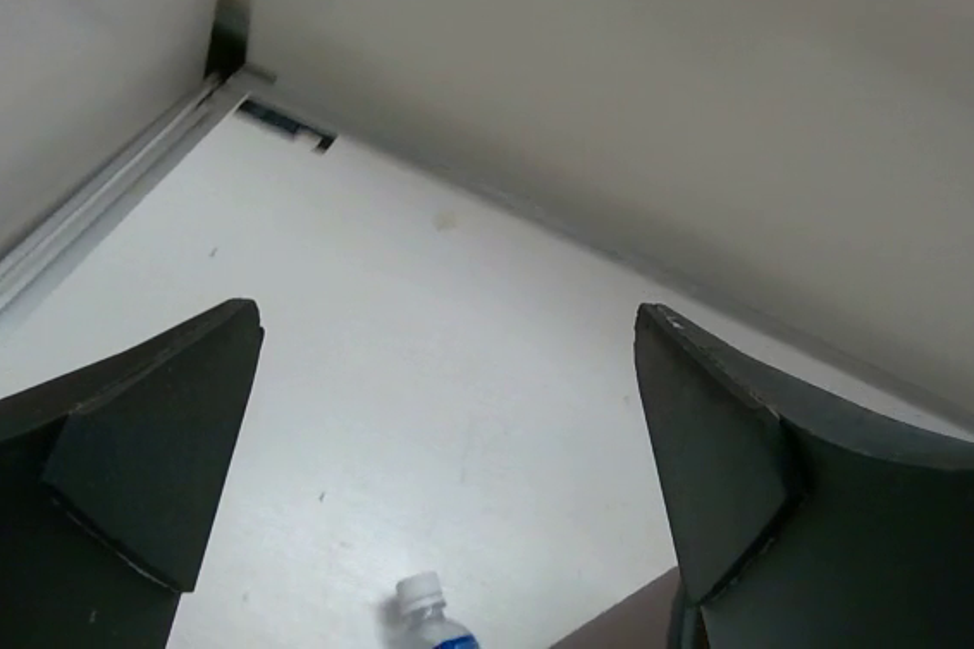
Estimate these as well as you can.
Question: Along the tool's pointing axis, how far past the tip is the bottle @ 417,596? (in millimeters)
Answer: Approximately 20 millimeters.

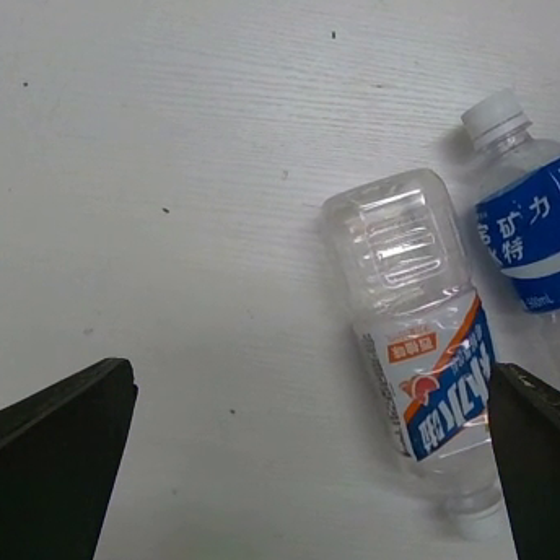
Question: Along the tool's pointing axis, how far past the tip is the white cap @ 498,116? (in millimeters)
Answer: Approximately 205 millimeters.

